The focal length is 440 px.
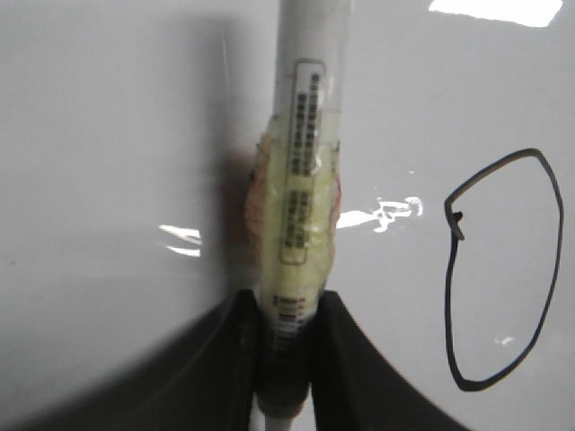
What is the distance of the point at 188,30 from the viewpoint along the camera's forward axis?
0.11 m

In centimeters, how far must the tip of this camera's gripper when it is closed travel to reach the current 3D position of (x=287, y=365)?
1.8

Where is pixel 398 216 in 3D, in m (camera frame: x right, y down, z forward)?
(0.039, 0.007, 0.155)

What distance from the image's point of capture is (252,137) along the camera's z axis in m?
0.12

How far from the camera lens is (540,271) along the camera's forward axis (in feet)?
0.66

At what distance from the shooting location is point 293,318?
9.7 cm

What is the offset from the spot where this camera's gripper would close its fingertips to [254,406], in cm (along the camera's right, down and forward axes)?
(-0.8, 2.1, 0.0)

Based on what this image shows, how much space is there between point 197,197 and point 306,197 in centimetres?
3.9

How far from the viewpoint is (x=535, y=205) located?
0.20 metres

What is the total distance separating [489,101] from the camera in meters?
0.17

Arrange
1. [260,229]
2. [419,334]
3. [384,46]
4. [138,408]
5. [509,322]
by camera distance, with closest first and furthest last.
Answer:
[138,408] < [260,229] < [384,46] < [419,334] < [509,322]

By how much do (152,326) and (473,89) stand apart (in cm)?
13.8

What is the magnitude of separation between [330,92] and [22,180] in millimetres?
69

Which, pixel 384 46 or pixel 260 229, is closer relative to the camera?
pixel 260 229

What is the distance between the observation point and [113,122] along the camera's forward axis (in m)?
0.10

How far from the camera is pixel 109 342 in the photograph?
0.360 feet

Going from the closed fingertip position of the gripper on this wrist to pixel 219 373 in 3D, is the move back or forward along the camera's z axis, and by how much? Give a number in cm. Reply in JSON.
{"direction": "back", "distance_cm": 4.1}

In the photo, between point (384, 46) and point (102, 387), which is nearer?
point (102, 387)

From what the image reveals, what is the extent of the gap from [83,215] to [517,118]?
16.5cm

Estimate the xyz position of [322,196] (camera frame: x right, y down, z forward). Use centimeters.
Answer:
(0.7, 0.0, 9.1)

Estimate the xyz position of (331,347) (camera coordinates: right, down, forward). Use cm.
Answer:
(0.9, 2.9, 8.6)

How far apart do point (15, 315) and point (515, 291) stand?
0.19m

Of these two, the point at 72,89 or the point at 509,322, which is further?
the point at 509,322

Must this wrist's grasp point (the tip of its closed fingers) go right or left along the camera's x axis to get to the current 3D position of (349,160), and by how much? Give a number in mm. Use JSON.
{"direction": "right", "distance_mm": 20}

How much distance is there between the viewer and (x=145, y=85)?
0.11m

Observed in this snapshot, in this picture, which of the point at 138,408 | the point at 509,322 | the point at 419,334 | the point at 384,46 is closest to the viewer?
the point at 138,408

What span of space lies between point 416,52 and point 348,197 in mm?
55
